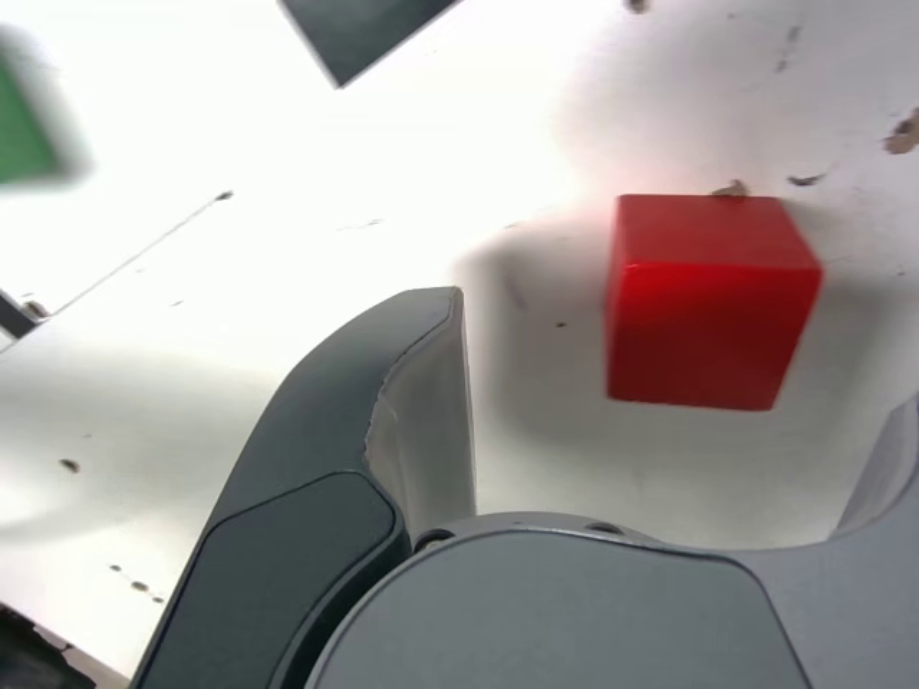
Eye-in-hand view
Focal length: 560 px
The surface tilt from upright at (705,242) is 1 degree.
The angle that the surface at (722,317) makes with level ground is 2 degrees.
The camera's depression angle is 52 degrees.
